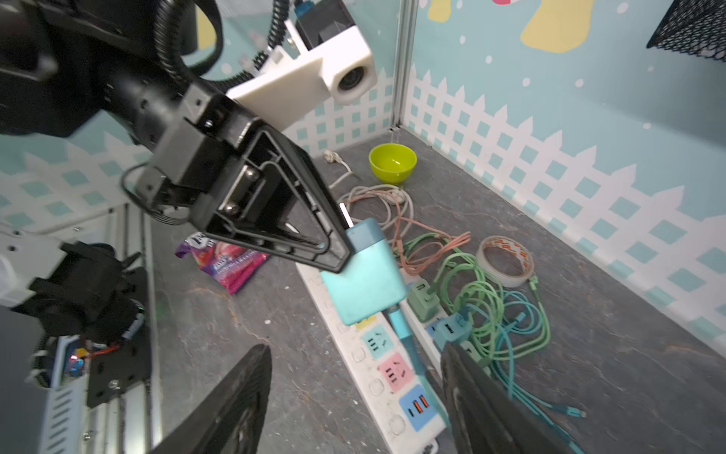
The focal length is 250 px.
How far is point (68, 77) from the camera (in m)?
0.15
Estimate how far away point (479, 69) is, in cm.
57.4
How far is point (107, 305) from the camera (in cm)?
33.8
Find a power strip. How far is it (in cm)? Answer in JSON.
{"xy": [376, 360], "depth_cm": 34.2}
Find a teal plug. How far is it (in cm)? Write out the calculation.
Position in the image: (366, 289)
Endpoints: (327, 287), (392, 255)
Apparent size = √((392 − 327)² + (287 − 255)²) = 72 px
True size ≈ 4.1 cm
Depth = focal length × true size ÷ apparent size = 250 × 4.1 ÷ 72 = 14.2 cm
